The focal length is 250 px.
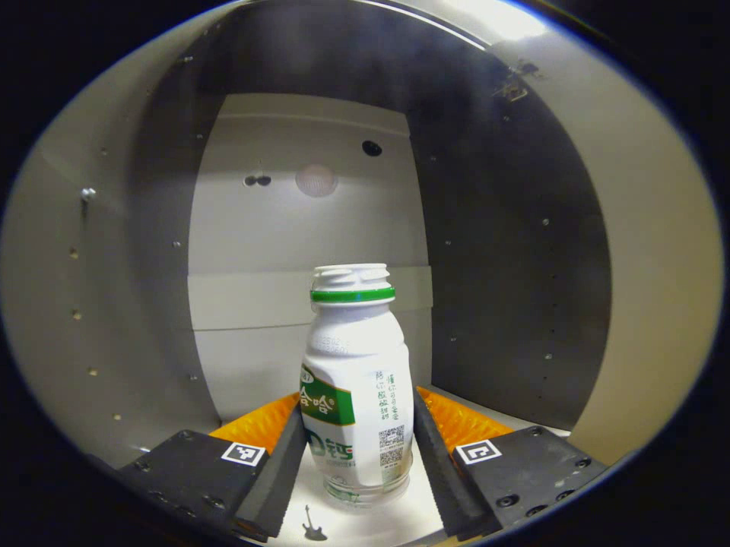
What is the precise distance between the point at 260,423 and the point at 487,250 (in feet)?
1.041

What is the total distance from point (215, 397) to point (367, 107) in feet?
2.001

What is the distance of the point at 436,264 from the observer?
15.17 inches

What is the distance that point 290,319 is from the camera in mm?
287

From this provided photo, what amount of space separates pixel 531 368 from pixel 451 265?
0.208 metres

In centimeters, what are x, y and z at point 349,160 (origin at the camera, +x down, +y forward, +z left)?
(-20.7, 35.4, 2.4)

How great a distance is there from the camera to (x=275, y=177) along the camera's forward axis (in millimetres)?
300

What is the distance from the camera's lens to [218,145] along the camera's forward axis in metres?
0.261

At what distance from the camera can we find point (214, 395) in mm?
230

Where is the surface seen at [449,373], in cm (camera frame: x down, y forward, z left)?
(18.7, 35.4, -14.2)

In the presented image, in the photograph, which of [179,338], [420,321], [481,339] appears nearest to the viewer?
[179,338]

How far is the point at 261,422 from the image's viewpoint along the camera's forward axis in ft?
0.294

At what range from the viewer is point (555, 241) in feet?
0.656

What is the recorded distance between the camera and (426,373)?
0.391m

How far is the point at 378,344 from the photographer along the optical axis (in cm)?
9.6

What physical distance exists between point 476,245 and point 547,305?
13.7 centimetres

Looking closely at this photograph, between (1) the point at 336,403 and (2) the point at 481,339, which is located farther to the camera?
(2) the point at 481,339

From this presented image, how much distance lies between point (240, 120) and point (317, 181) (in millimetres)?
188

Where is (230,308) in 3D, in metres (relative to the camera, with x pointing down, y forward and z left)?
(0.047, 0.256, 0.160)

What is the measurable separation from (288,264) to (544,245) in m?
0.307

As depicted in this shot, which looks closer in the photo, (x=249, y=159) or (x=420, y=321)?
(x=249, y=159)

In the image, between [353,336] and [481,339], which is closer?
[353,336]

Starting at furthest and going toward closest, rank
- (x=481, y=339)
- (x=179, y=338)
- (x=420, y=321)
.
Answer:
(x=420, y=321), (x=481, y=339), (x=179, y=338)
